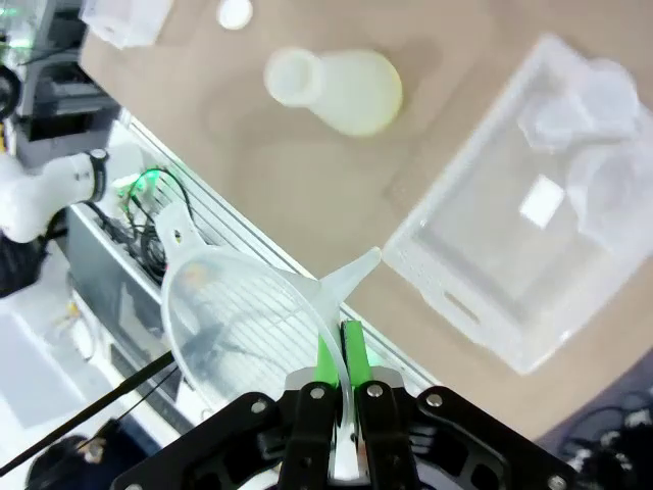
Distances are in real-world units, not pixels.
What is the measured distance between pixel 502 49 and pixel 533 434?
1.700ft

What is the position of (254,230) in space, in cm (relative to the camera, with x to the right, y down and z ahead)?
(-14.7, -4.1, 72.8)

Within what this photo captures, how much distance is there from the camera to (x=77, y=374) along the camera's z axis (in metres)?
0.938

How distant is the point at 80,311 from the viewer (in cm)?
111.5

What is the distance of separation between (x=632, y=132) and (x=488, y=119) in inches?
6.91

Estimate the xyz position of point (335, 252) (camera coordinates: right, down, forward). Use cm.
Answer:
(0.9, 0.2, 50.4)

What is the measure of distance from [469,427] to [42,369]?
1.290m

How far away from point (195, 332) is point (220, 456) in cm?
8.5

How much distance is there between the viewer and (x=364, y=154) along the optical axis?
0.447m

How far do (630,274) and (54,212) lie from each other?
0.976m

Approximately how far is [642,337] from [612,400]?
1156 millimetres

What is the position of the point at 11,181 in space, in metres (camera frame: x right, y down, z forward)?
(-0.614, -0.135, 0.519)

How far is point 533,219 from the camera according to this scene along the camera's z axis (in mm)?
378

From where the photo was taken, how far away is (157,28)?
1.711ft

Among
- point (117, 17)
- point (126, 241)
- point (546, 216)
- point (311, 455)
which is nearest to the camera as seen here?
point (311, 455)

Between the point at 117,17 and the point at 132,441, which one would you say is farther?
the point at 132,441

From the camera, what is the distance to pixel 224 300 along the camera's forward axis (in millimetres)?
158

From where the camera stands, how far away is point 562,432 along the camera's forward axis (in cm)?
122.3

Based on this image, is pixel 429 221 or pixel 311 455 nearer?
pixel 311 455

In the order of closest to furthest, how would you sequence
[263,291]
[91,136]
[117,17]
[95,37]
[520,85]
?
[263,291] < [520,85] < [117,17] < [95,37] < [91,136]

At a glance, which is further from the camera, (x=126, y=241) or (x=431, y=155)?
(x=126, y=241)

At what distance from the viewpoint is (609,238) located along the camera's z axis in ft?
1.112

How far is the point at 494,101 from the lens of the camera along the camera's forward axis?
360 mm
